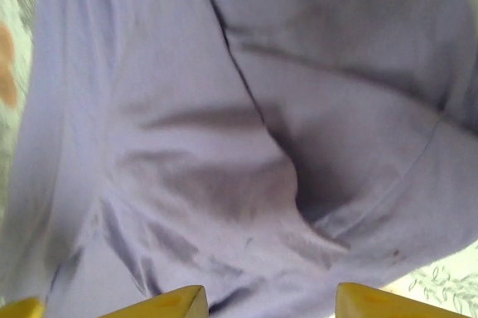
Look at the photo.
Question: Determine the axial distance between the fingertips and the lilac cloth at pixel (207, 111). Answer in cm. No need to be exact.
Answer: 11 cm.

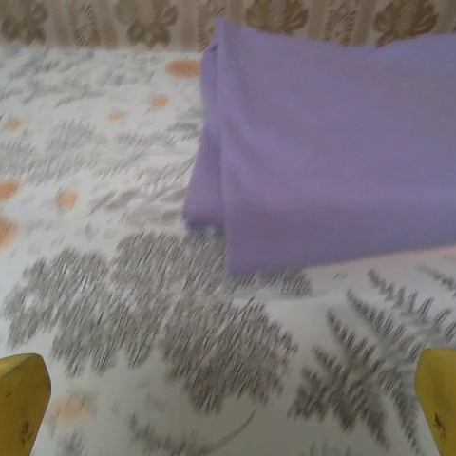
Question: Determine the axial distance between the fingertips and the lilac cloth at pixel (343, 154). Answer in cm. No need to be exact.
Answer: 14 cm.

